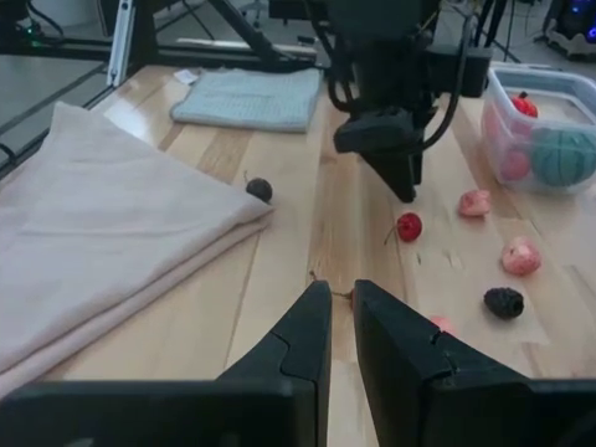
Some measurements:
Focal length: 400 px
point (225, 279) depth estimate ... 31 centimeters
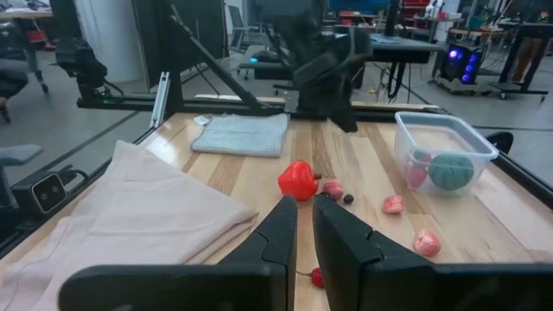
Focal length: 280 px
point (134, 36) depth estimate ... 360 centimeters
